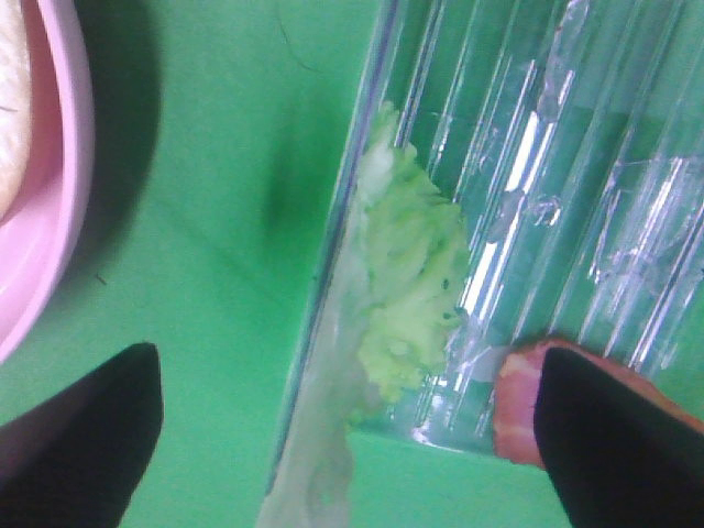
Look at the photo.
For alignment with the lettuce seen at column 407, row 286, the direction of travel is right.
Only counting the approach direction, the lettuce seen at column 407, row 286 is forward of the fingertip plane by 5.6 cm.
